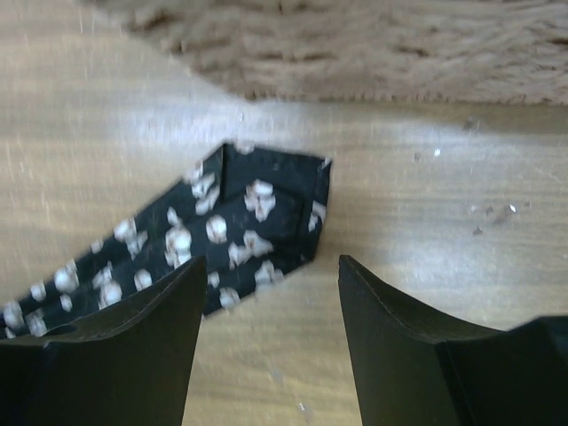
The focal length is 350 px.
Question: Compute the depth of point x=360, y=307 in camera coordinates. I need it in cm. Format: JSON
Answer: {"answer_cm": 10.3}

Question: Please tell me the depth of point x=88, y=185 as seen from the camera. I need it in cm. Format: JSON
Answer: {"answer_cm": 19.7}

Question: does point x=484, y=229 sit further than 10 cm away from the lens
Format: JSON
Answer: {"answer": true}

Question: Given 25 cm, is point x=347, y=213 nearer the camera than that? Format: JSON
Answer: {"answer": true}

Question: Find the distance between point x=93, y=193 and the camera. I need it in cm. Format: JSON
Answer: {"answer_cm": 19.8}

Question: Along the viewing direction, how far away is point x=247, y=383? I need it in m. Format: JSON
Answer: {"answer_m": 0.211}

